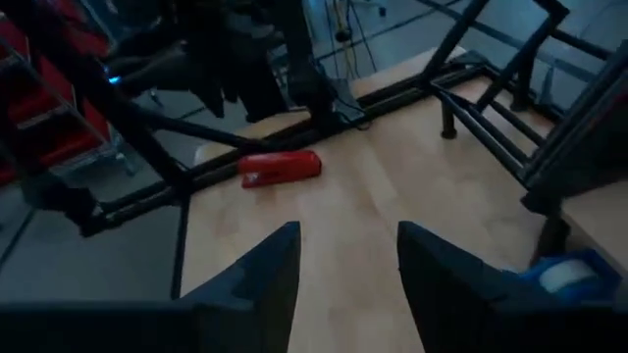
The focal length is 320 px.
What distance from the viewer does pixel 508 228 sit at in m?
0.453

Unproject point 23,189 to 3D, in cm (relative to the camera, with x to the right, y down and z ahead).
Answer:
(-60.7, 2.3, 65.3)

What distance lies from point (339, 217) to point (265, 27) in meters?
0.323

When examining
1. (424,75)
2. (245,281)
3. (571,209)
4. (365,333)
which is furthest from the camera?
(424,75)

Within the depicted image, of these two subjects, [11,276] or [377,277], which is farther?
[11,276]

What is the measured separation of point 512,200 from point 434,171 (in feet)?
0.433

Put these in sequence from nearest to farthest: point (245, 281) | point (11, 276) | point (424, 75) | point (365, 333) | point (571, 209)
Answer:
point (245, 281)
point (571, 209)
point (365, 333)
point (424, 75)
point (11, 276)

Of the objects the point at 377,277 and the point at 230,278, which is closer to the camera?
the point at 230,278

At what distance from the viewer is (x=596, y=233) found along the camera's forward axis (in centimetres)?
27.3

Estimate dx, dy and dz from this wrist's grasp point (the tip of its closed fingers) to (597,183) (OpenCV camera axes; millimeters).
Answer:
(258, -14, 190)

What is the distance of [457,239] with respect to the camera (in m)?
0.465

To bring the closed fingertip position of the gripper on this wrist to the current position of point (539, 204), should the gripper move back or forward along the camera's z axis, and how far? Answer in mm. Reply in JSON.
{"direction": "forward", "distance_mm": 211}

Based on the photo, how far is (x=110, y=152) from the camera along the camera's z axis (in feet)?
7.336

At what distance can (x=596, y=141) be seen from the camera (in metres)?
0.286

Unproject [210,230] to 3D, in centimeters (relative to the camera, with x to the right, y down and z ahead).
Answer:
(-21.1, 10.5, 63.8)

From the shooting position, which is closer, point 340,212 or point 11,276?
point 340,212

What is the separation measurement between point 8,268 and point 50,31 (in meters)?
2.105

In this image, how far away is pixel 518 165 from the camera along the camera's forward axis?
391 millimetres

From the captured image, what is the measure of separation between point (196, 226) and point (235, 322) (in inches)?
26.16

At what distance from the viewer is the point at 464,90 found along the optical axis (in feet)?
2.279

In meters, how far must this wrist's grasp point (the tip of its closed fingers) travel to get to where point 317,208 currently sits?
0.484

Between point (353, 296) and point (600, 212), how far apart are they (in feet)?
0.981

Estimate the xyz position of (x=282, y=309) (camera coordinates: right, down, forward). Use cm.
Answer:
(-0.8, 3.1, 7.5)

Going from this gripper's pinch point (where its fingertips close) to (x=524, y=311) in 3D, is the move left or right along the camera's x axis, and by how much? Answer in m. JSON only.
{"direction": "right", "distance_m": 0.022}

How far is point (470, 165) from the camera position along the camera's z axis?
1.803 feet

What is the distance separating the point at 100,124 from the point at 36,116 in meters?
0.338

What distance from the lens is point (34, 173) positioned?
651 mm
